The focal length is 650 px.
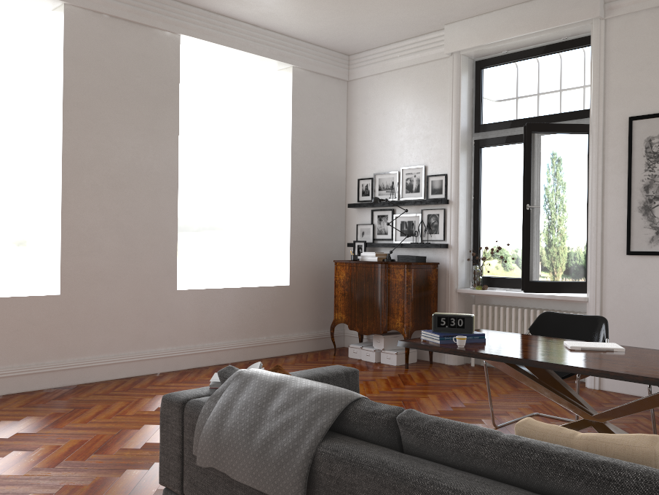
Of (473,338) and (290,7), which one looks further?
(290,7)

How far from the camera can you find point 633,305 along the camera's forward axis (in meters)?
6.20

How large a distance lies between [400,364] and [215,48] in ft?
14.0

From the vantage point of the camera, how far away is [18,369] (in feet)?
19.2

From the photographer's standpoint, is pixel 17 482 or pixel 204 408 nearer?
pixel 204 408

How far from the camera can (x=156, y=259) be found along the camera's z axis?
6851 mm

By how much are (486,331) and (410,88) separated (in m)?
4.18

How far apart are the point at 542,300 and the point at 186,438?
527cm

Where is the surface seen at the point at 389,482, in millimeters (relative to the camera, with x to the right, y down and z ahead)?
(198, 772, 2121)

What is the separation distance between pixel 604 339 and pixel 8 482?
4.12 m

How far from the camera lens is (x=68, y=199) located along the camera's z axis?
6.17 metres

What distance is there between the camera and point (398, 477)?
2.11 meters

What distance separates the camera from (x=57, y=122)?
6213mm

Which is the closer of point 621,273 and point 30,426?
point 30,426

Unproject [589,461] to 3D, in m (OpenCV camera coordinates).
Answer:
(0.74, 0.61, 1.85)

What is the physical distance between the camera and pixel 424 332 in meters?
4.38

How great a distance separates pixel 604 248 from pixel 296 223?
365 cm

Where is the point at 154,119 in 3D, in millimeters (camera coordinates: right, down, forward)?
(-1857, -1348, 6812)

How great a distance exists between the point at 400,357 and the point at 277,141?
3.15 metres

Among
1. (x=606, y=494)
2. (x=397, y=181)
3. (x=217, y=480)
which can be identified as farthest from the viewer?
(x=397, y=181)

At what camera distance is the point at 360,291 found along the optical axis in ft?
25.4

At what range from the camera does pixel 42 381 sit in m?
6.00

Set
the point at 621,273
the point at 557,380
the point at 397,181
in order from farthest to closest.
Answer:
the point at 397,181 > the point at 621,273 > the point at 557,380
